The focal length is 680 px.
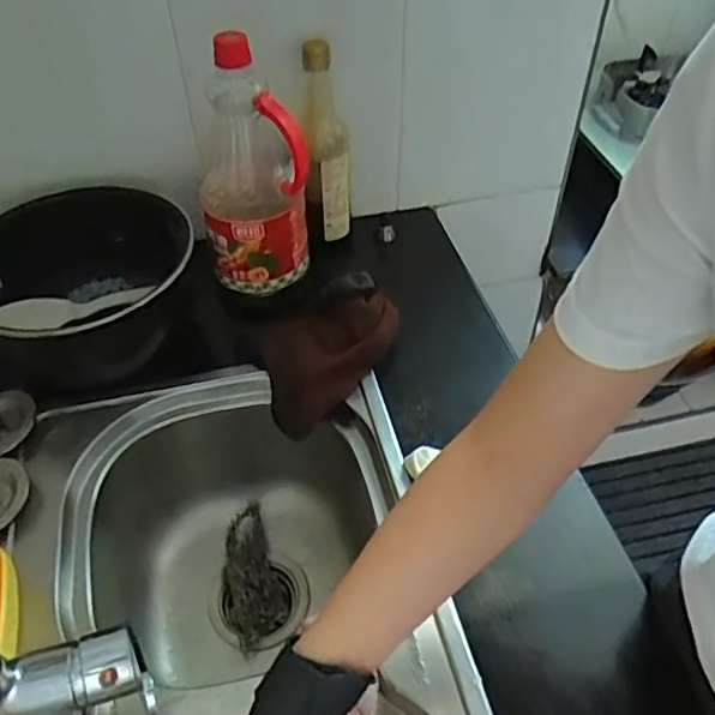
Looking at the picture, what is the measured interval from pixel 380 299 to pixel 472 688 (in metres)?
0.383

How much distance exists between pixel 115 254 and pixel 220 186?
152mm

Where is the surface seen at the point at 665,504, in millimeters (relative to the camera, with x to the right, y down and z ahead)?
(293, 140, 643)

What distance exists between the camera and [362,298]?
70.3cm

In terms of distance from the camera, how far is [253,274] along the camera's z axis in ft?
2.431

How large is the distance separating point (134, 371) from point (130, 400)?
0.113 ft

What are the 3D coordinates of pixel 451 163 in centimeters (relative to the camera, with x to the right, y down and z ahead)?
(12.8, -26.3, 91.7)

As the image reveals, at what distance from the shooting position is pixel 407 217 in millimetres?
930

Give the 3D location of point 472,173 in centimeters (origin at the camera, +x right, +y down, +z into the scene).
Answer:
(16.1, -25.8, 94.8)

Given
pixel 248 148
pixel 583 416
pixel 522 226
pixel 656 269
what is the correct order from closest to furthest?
pixel 656 269, pixel 583 416, pixel 248 148, pixel 522 226

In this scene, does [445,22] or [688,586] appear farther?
[445,22]

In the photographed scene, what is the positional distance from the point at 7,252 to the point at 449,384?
0.480 meters

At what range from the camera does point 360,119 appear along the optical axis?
83.0 cm

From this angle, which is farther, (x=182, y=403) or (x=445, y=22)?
(x=445, y=22)

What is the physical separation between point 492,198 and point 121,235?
20.65 inches

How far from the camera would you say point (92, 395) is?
691 millimetres

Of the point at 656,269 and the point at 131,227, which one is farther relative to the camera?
the point at 131,227

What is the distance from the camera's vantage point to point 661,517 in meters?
0.636

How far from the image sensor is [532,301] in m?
1.099

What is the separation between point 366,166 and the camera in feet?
2.896

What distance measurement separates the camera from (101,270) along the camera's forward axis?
0.776 m

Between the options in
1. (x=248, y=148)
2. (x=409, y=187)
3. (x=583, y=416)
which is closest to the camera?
(x=583, y=416)

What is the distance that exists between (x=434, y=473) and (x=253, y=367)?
1.147 ft
